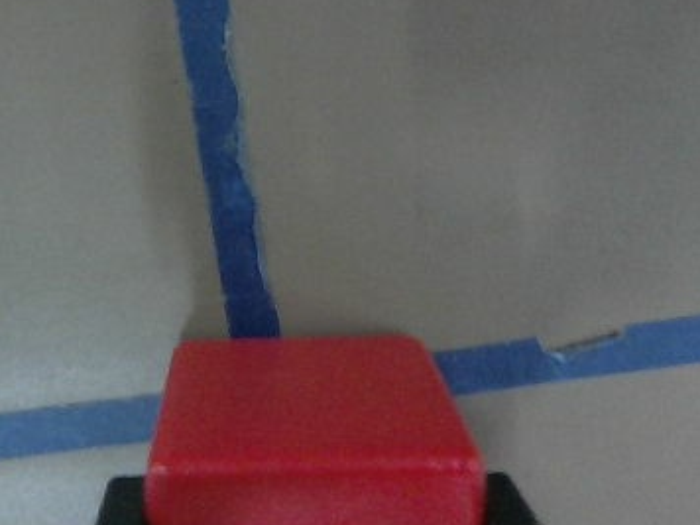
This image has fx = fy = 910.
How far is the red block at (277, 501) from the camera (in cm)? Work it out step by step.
Physical span ~ 4.7 cm
Edge pixels: (146, 501), (482, 501)
Apparent span = 482 - 146 = 336 px
Distance from the camera = focal length * physical span / apparent span = 910 * 4.7 / 336 = 12.7 cm
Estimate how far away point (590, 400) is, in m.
0.18
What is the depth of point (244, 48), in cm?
16.8
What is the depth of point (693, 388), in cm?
17.8
